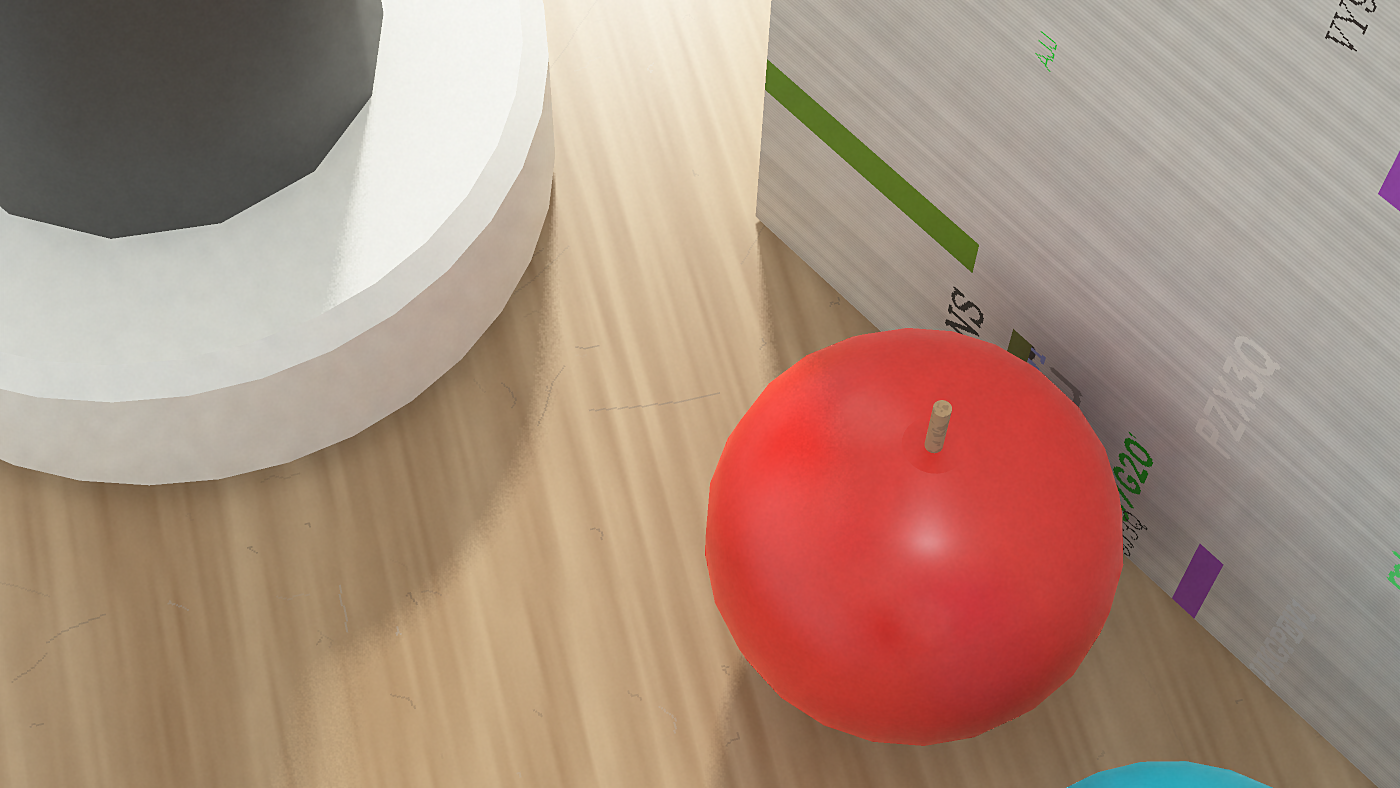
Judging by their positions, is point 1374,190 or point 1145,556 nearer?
point 1374,190

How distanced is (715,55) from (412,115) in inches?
2.85

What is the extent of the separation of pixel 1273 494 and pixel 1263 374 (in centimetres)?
2.3

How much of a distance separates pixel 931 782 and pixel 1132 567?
49 millimetres

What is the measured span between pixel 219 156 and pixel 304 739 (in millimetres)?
88

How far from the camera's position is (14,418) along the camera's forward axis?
33.0 cm

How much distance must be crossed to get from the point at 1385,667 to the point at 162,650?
182 millimetres

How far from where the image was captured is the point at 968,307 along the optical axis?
1.101 feet

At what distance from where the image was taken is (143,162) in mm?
316

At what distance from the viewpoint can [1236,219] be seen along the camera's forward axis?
0.268 m

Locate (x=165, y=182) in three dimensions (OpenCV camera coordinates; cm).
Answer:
(-7.9, -3.1, 32.1)

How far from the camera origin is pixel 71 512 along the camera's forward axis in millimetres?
346

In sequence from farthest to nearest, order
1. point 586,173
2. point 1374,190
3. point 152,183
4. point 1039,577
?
point 586,173
point 152,183
point 1039,577
point 1374,190

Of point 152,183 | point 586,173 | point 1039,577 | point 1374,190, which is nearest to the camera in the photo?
point 1374,190

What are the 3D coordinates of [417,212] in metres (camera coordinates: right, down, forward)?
(-0.043, -0.028, 0.334)

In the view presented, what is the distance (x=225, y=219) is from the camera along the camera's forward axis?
33.2cm

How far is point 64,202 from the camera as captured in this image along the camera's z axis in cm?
32.4

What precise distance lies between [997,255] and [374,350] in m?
0.096

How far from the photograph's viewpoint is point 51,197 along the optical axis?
1.063 feet

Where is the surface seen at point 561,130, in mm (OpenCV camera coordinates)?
(-25, -47, 385)

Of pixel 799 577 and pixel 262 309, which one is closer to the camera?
pixel 799 577

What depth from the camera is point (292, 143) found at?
0.328 m
